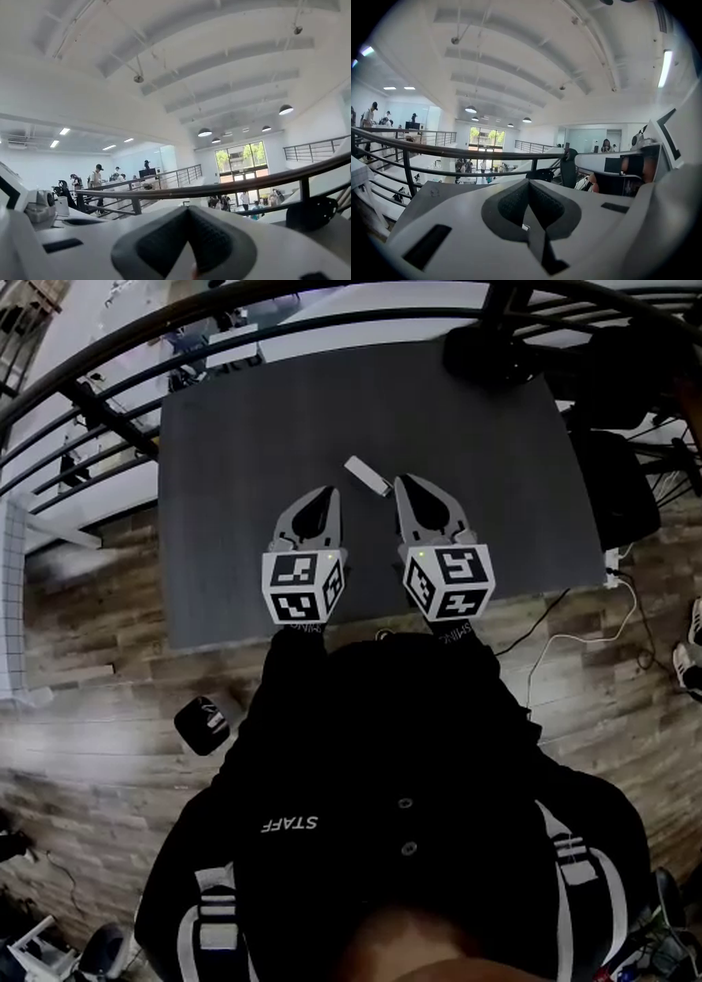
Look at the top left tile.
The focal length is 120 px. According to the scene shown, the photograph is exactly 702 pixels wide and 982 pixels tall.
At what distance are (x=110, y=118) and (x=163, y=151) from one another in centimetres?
319.1

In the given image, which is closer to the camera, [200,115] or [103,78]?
[103,78]

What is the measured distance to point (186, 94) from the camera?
4223mm

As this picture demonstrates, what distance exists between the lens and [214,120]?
236.01 inches

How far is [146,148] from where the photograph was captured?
5.701 metres

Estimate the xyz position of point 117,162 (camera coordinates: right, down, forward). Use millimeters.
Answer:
(-3076, 1165, 6051)

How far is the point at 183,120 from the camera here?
5870mm

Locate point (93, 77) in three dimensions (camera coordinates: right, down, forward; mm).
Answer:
(-1897, -1432, 2335)

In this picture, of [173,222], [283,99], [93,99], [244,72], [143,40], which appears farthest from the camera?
[283,99]

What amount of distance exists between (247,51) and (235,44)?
415mm

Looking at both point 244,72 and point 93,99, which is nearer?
point 93,99

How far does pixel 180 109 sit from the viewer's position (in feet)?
16.366

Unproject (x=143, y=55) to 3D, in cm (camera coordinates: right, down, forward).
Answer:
(-76.8, -191.9, 239.6)

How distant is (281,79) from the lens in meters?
3.047

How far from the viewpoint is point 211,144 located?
249.46 inches

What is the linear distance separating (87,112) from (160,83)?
2169mm

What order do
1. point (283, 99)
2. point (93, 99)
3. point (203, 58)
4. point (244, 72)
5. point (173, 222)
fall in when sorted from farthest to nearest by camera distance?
point (283, 99)
point (244, 72)
point (203, 58)
point (93, 99)
point (173, 222)

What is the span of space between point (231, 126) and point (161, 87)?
4139 mm

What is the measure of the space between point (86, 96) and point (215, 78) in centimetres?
357.5

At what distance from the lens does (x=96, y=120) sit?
7.692 feet

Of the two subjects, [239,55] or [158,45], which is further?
[239,55]

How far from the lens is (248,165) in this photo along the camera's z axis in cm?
548.2

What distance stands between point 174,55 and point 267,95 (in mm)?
4169
